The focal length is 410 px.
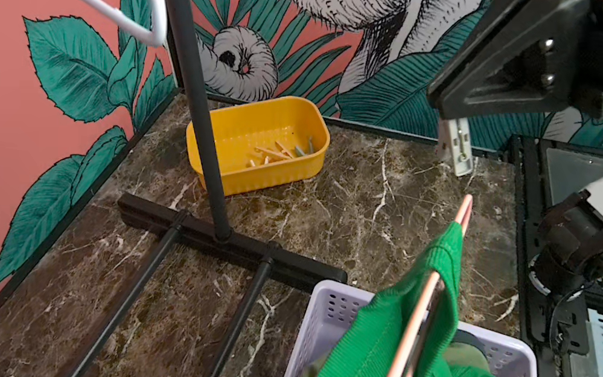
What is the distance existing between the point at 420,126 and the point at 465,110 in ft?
2.10

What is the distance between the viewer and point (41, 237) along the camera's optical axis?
0.68m

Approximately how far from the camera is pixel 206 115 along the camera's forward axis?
457mm

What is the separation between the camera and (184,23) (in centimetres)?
38.1

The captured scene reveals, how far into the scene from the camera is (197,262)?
62.7 cm

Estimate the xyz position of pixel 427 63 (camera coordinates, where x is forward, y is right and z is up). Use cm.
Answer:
(76.4, 23.6, 21.9)

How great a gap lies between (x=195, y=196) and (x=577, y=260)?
569 millimetres

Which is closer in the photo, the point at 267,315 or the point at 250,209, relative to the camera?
the point at 267,315

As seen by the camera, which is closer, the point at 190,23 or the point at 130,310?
the point at 190,23

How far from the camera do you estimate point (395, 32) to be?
29.34 inches

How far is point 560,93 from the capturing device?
242mm

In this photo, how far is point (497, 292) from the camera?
23.23 inches

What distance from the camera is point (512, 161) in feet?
2.53

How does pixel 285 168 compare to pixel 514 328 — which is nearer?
pixel 514 328

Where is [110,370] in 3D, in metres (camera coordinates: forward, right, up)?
(0.524, -0.248, -0.220)

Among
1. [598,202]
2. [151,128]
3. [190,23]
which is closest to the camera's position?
[190,23]

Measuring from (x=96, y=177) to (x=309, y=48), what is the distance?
18.88 inches

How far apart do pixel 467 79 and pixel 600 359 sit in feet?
1.61

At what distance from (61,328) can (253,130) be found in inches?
17.37

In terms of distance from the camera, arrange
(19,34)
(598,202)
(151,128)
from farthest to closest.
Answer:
1. (151,128)
2. (19,34)
3. (598,202)

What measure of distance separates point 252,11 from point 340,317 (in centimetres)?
58.5

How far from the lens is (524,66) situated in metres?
0.24

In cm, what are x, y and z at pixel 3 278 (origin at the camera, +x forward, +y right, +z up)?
(62.6, -46.1, -13.0)
